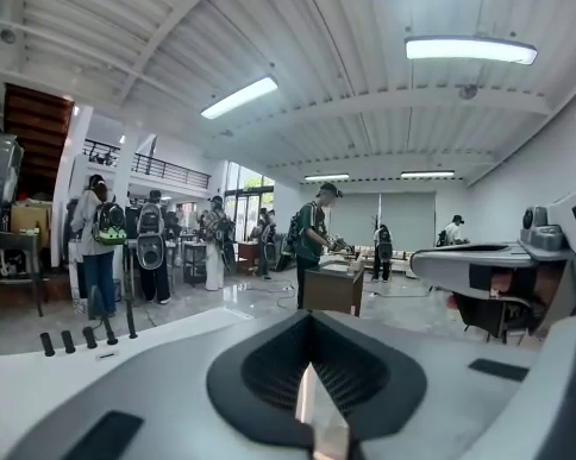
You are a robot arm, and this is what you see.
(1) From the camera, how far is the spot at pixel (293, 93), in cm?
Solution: 206.6
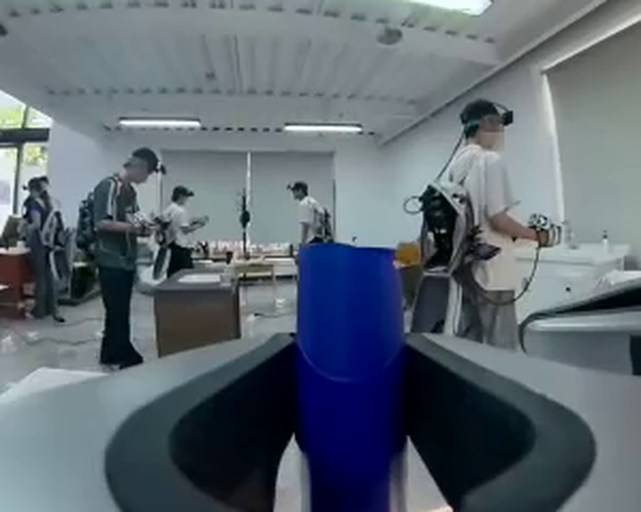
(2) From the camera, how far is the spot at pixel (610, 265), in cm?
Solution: 186.0
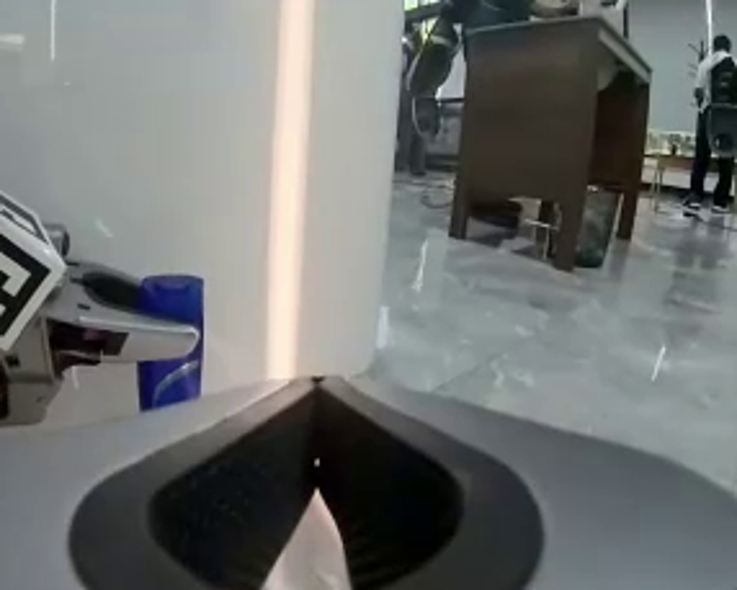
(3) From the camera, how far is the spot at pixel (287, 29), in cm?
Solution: 32.7
